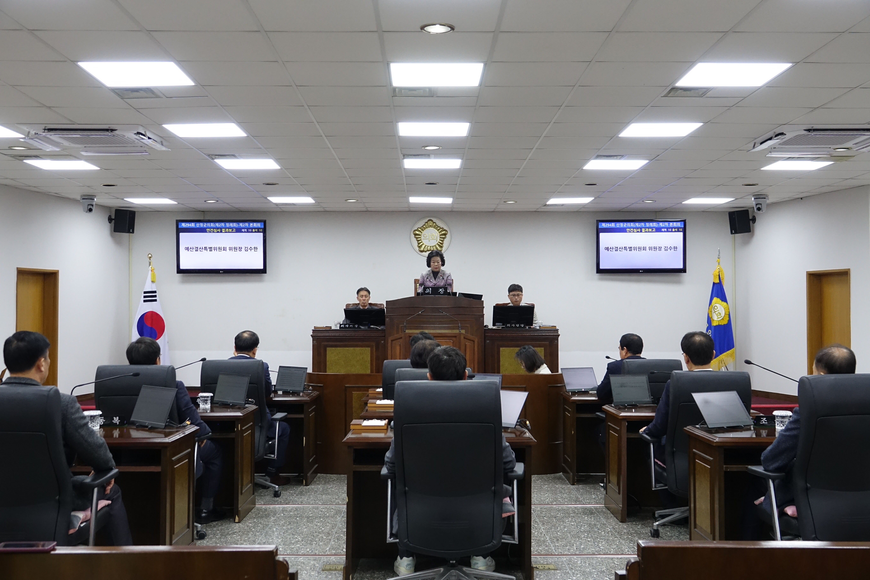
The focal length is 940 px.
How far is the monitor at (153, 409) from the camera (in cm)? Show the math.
Edge pixels: (159, 387), (146, 426)
Physical span: about 24.0 cm
Span in the image = sqrt((159 - 146)^2 + (426 - 387)^2) = 41 px
Depth = focal length * physical span / span in the image = 940 * 24.0 / 41 = 550.2 cm
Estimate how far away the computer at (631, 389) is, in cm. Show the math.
Edge pixels: (611, 389), (649, 389)
Physical span: about 28.8 cm
Span in the image = 649 - 611 = 38 px
Depth = focal length * physical span / span in the image = 940 * 28.8 / 38 = 712.4 cm
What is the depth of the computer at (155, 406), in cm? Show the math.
Edge pixels: (160, 387), (147, 427)
Physical span: about 24.1 cm
Span in the image = sqrt((160 - 147)^2 + (427 - 387)^2) = 42 px
Depth = focal length * physical span / span in the image = 940 * 24.1 / 42 = 539.4 cm
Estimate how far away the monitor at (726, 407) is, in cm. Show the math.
Edge pixels: (692, 393), (752, 424)
Physical span: about 42.8 cm
Span in the image = sqrt((752 - 692)^2 + (424 - 393)^2) = 68 px
Depth = focal length * physical span / span in the image = 940 * 42.8 / 68 = 591.6 cm
